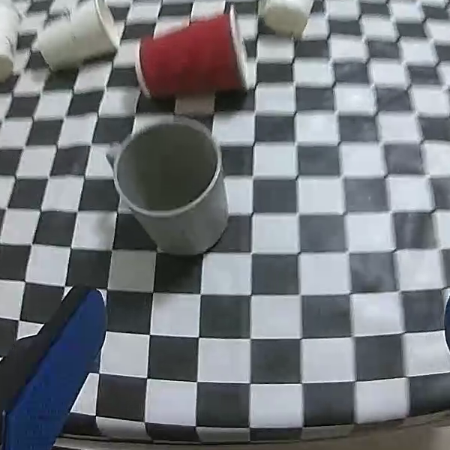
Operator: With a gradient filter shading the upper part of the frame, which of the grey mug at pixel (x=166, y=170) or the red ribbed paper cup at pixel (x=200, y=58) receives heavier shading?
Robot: the red ribbed paper cup
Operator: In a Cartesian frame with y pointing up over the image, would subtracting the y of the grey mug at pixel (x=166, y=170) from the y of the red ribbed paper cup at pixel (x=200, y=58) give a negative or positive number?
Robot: positive
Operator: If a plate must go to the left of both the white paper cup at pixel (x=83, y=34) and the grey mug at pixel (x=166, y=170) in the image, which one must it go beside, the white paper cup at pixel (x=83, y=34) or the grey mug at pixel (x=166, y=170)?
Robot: the white paper cup
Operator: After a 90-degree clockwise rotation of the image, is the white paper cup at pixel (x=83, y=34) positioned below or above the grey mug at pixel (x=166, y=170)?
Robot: above
